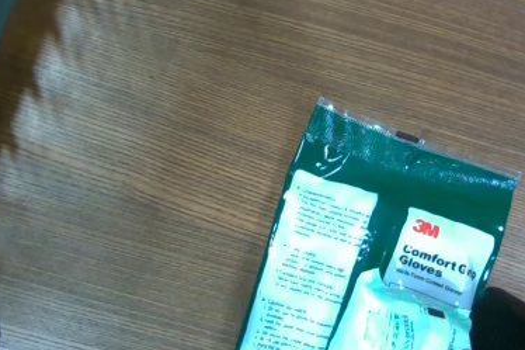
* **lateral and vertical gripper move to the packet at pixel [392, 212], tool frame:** Right 9.3 cm; down 7.8 cm.
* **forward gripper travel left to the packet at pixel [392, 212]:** 15.8 cm.
